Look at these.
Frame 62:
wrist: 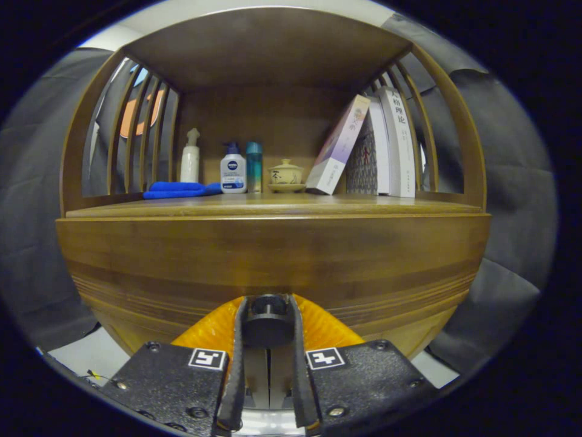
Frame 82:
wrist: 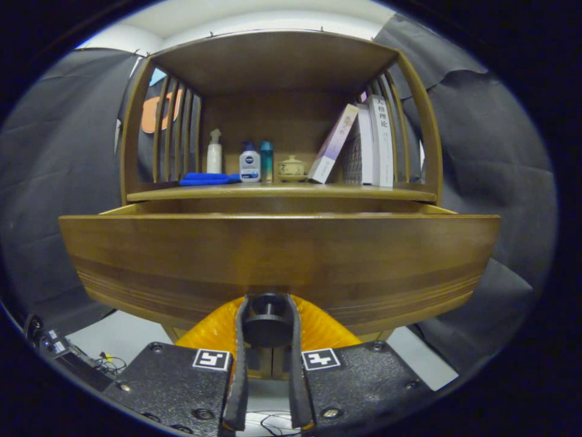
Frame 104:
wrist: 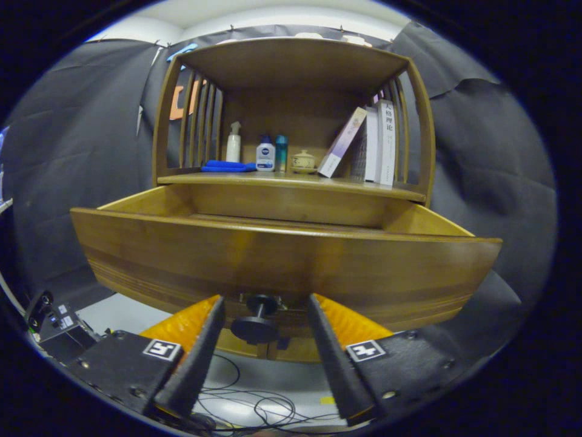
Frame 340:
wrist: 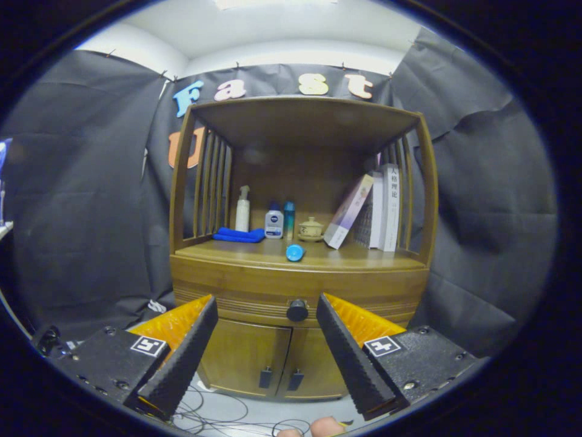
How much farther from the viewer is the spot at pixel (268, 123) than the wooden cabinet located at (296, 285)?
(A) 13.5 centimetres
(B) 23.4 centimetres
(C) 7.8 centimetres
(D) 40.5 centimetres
(A) 13.5 centimetres
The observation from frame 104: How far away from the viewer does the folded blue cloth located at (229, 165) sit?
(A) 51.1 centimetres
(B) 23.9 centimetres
(A) 51.1 centimetres
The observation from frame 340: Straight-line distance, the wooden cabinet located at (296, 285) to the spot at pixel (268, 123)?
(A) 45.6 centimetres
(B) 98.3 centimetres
(A) 45.6 centimetres
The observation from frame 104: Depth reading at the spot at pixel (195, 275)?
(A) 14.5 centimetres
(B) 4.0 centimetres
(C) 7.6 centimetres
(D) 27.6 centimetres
(A) 14.5 centimetres
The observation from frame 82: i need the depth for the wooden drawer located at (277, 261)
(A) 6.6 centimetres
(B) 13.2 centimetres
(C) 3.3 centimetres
(B) 13.2 centimetres
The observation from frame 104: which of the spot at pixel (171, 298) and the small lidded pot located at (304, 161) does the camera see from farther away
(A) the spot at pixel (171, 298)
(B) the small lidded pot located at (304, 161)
(B) the small lidded pot located at (304, 161)
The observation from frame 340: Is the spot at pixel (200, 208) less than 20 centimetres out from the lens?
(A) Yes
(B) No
(B) No
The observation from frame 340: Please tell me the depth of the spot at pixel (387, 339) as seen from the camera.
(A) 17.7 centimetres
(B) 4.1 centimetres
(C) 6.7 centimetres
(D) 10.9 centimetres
(C) 6.7 centimetres
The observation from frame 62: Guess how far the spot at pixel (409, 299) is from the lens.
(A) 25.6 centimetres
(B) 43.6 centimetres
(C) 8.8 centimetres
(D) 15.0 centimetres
(D) 15.0 centimetres
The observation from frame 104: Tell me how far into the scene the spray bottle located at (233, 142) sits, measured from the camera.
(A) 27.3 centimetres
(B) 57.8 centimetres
(B) 57.8 centimetres
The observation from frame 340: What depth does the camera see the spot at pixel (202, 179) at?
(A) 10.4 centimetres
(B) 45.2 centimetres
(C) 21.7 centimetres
(B) 45.2 centimetres
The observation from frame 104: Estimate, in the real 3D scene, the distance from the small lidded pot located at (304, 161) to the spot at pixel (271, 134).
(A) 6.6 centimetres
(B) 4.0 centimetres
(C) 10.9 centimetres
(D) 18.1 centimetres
(D) 18.1 centimetres
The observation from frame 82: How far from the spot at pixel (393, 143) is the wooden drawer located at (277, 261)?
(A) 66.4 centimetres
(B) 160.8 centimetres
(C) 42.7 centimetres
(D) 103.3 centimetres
(C) 42.7 centimetres
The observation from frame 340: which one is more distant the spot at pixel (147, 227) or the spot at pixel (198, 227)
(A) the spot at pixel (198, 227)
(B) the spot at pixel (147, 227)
(B) the spot at pixel (147, 227)
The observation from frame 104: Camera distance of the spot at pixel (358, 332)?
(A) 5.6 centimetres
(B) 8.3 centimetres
(B) 8.3 centimetres
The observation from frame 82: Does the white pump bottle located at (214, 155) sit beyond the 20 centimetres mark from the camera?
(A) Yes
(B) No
(A) Yes
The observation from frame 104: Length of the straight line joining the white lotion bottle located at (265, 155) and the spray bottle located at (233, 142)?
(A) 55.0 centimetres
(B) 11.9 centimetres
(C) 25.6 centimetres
(B) 11.9 centimetres
